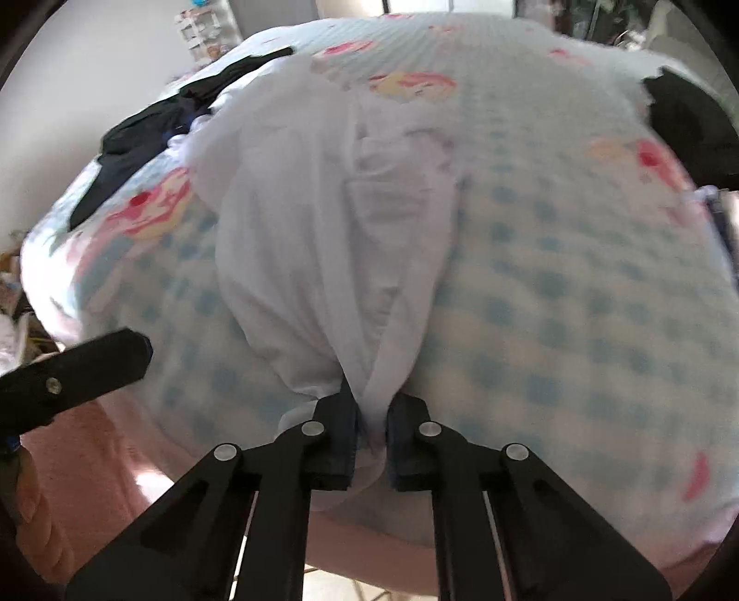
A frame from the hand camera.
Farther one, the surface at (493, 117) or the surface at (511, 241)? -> The surface at (493, 117).
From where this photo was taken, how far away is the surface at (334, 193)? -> About 12.4 cm.
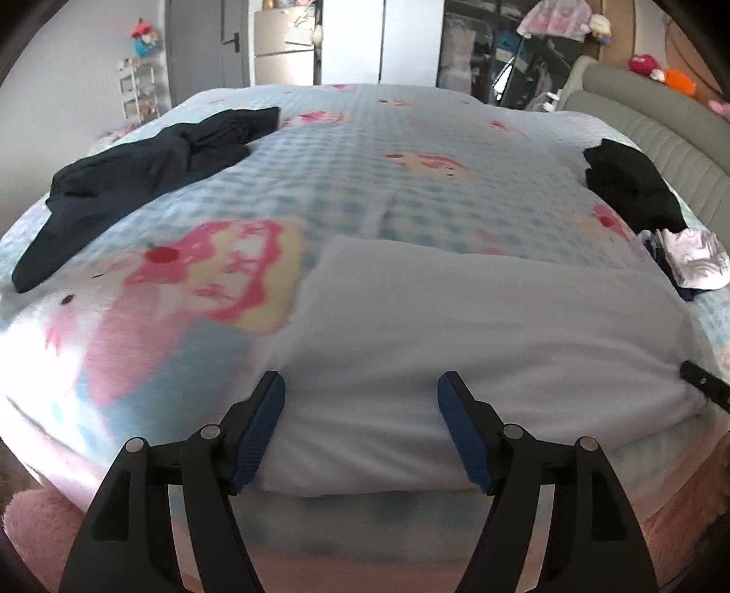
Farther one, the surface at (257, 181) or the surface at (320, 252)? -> The surface at (257, 181).
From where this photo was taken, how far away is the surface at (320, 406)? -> About 10.9 cm.
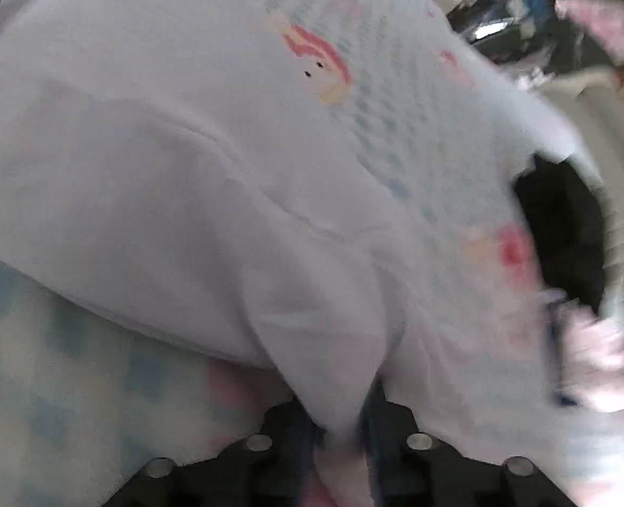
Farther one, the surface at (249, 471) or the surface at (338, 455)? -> The surface at (338, 455).
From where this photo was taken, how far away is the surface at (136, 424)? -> About 7.8 cm.
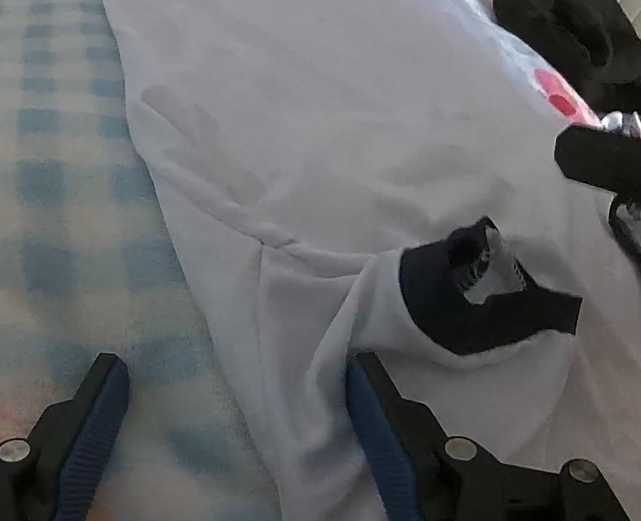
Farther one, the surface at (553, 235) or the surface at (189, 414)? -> The surface at (553, 235).
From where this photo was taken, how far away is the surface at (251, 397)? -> About 11.2 cm.
